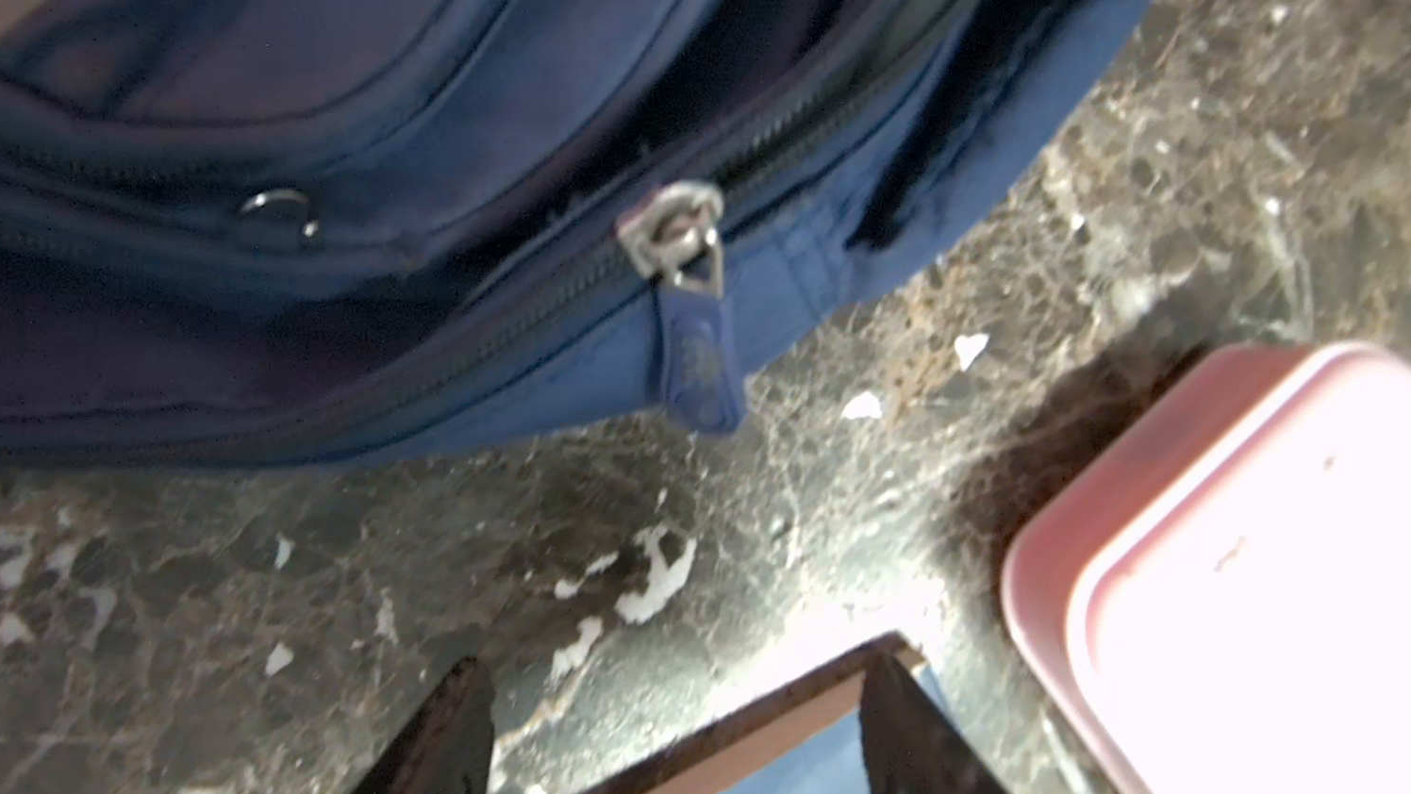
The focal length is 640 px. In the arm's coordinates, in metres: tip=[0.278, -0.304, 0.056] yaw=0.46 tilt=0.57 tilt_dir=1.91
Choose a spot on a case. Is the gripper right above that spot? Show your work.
Case: pixel (1303, 614)
Spot straight below the gripper: (651, 602)
Error right in the image ~ 0.118 m
Error up in the image ~ 0.004 m
Image right, in the arm's axes = (cos(yaw), sin(yaw)) = (cos(0.46), sin(0.46)) = (0.896, 0.444)
Image up, in the arm's axes = (-sin(yaw), cos(yaw)) = (-0.444, 0.896)
Move = error right * image right + error up * image up = 0.118 * (0.896, 0.444) + 0.004 * (-0.444, 0.896) = (0.104, 0.056) m
New position = tip + move = (0.278, -0.304) + (0.104, 0.056) = (0.382, -0.248) m
Length of the move = sqrt(0.104**2 + 0.056**2) = 0.118 m
Lined up (within 0.02 m)? 0.118 >= 0.02, so no
